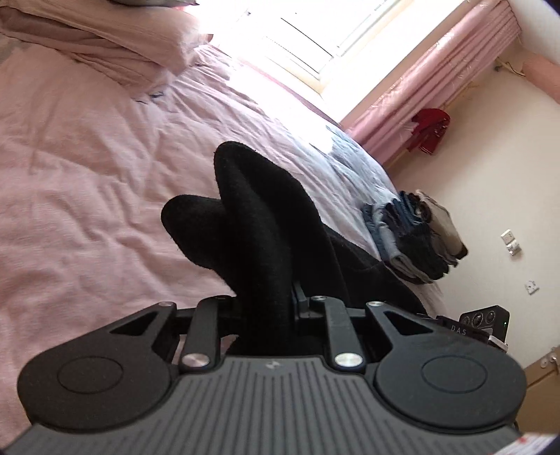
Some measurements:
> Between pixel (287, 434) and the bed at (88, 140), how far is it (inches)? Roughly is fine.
18 in.
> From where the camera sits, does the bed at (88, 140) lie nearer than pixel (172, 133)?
Yes.
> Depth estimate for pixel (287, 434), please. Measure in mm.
39 mm.
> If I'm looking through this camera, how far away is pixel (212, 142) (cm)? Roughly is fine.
54 cm.
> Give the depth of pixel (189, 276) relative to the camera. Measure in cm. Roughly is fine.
33 cm.
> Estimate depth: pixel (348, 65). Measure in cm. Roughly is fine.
210 cm.
